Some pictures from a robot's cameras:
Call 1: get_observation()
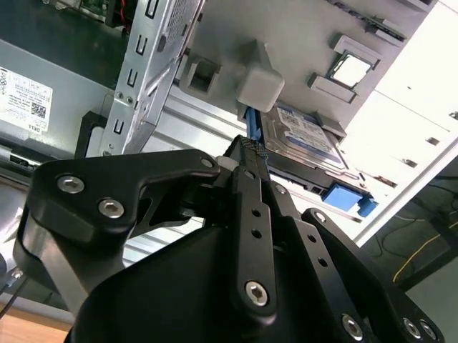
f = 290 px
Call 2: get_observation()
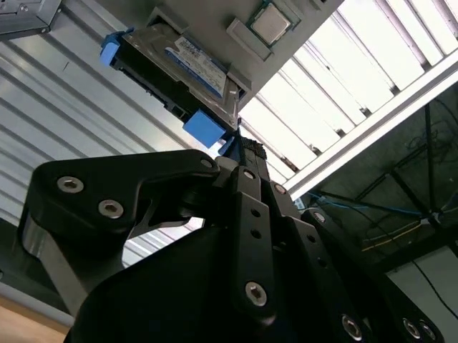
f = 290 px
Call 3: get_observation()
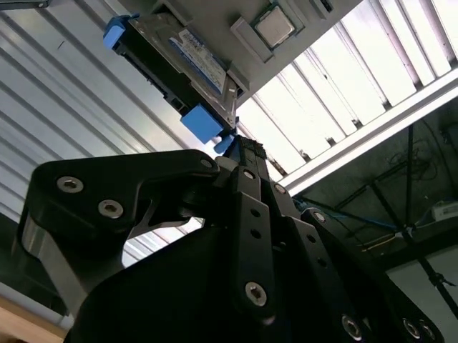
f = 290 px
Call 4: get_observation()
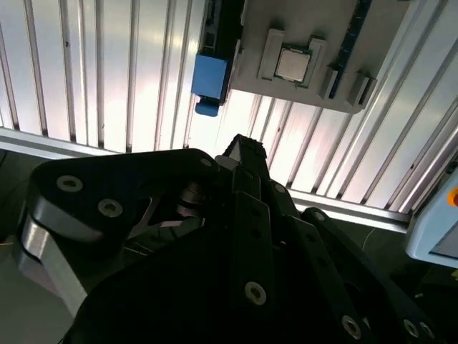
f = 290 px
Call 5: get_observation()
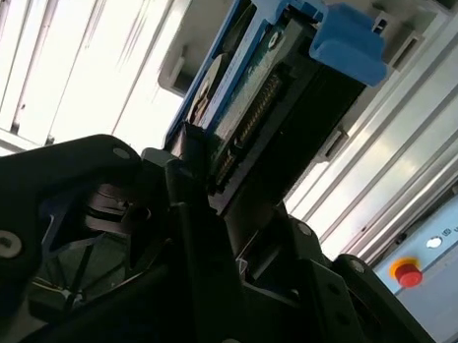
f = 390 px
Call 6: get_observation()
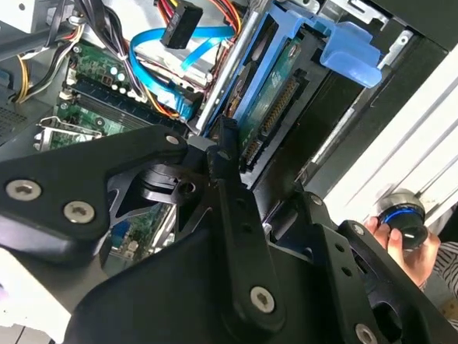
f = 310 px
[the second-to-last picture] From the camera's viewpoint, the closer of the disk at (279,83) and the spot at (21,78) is the disk at (279,83).
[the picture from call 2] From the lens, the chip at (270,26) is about 30 centimeters away.
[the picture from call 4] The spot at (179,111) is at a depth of 38 centimeters.
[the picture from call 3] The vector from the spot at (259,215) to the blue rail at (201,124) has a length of 13 centimeters.
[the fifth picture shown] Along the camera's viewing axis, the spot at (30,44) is 38 centimeters out.
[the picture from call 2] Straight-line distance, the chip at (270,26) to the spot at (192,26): 9 centimeters.
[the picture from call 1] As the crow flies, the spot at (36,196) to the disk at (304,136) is 25 centimeters.
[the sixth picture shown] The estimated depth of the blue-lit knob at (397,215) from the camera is 42 centimeters.
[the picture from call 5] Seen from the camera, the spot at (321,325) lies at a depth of 8 centimeters.
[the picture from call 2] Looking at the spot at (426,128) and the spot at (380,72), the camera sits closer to the spot at (380,72).
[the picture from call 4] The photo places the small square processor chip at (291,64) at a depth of 32 centimeters.
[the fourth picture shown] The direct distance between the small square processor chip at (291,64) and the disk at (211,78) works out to 16 centimeters.
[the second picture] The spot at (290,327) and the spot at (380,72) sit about 35 centimeters from each other.
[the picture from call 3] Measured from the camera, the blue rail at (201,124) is 21 centimeters away.
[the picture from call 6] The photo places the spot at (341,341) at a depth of 6 centimeters.
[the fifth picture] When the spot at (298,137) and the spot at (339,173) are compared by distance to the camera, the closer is the spot at (298,137).
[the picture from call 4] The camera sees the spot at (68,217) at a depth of 7 centimeters.
